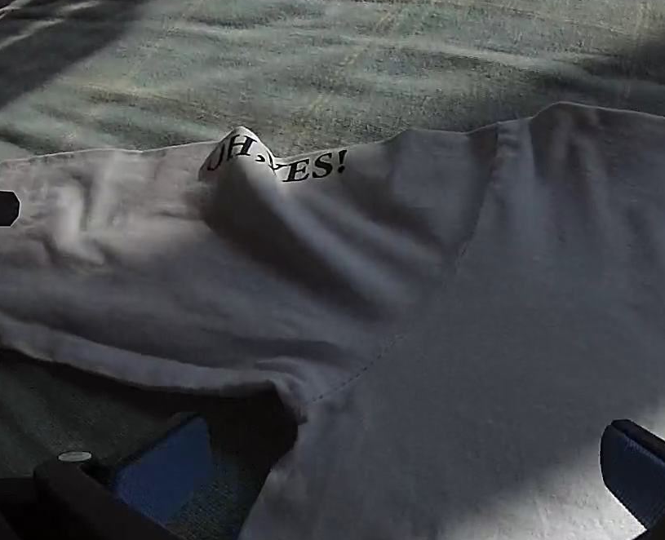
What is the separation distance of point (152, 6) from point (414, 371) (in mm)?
393

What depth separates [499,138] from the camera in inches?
10.74

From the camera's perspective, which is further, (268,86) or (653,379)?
(268,86)

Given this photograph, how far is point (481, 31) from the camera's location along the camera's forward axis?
1.122 feet

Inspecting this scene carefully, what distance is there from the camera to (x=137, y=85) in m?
0.386

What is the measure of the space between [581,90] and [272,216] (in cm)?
17.2

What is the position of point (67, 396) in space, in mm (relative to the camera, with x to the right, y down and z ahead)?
(-120, 56, 251)

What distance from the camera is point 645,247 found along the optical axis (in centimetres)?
22.5

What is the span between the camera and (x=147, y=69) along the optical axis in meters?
0.395

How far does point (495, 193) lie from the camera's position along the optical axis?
0.253 metres

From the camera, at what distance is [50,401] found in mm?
252

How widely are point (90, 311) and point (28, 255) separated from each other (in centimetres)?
7.1

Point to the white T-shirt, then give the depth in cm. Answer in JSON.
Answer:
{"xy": [591, 291], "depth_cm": 21.9}

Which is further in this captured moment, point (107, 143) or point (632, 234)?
point (107, 143)

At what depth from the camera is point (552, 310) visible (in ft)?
0.717

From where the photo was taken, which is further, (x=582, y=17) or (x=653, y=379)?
(x=582, y=17)

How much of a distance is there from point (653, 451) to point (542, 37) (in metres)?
0.290

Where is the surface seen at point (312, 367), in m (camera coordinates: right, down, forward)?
(-0.008, 0.036, 0.222)
